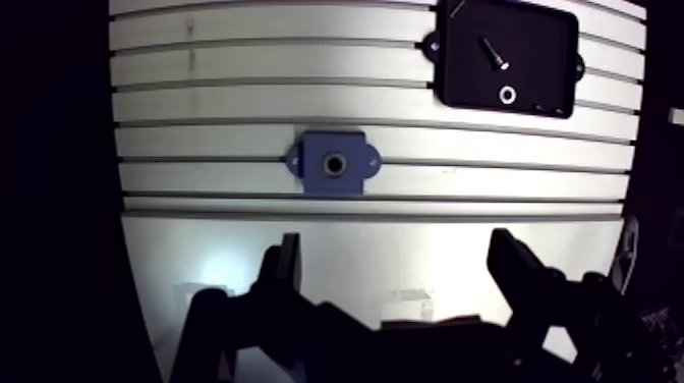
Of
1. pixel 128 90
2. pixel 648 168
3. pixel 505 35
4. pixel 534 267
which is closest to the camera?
pixel 534 267

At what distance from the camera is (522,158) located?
0.496 metres

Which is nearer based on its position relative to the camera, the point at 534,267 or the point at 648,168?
the point at 534,267

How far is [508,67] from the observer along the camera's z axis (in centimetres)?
45.1

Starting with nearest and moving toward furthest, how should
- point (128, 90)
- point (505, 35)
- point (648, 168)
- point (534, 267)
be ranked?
point (534, 267) < point (505, 35) < point (128, 90) < point (648, 168)

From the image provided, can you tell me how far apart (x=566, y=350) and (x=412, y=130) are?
0.528m

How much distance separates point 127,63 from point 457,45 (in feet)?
1.404

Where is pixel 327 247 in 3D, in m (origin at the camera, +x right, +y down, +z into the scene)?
(0.000, 0.070, 0.526)

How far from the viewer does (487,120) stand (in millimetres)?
480

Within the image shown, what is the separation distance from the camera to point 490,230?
1.702ft

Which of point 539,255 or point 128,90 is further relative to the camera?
point 539,255

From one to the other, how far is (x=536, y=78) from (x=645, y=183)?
34.1 centimetres

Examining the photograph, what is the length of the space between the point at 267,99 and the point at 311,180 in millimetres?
116

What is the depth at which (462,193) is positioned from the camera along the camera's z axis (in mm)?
512

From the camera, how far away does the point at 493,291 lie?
554mm

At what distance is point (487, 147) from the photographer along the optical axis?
1.613 ft

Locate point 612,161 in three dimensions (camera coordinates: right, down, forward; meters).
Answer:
(0.450, -0.054, 0.495)

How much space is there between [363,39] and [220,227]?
30.7 centimetres

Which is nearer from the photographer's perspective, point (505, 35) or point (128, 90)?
point (505, 35)

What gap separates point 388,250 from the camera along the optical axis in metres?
0.529

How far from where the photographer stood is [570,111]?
455 millimetres

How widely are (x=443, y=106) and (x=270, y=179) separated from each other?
0.795 ft

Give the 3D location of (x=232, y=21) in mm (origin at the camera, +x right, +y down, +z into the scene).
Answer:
(-116, -213, 438)
